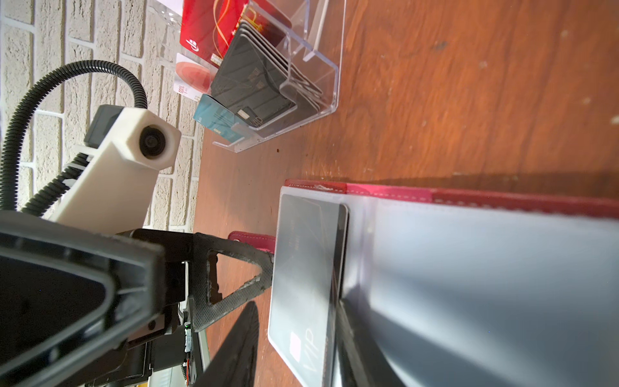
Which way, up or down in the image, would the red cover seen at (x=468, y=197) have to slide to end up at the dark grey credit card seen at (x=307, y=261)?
Down
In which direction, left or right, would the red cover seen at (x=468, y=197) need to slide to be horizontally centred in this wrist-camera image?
Left
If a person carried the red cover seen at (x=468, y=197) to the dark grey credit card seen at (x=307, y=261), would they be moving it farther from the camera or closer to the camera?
Farther
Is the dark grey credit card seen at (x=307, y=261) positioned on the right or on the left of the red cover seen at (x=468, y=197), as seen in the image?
Left
